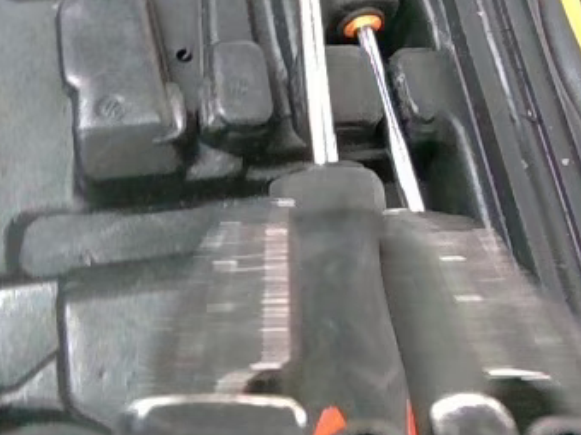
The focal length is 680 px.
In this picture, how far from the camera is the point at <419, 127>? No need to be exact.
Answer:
about 6 in
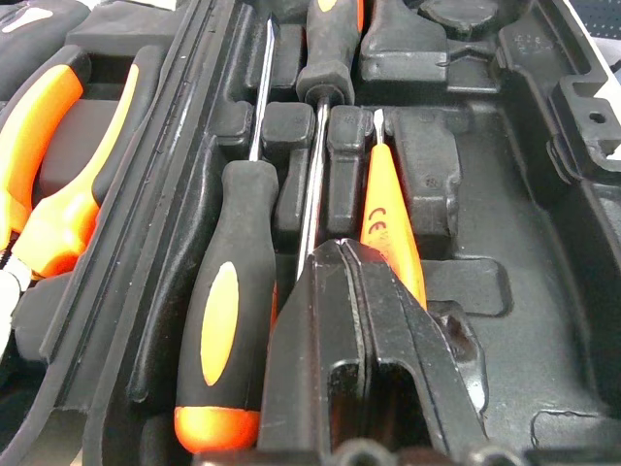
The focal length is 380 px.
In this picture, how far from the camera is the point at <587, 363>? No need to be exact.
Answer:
about 4 in
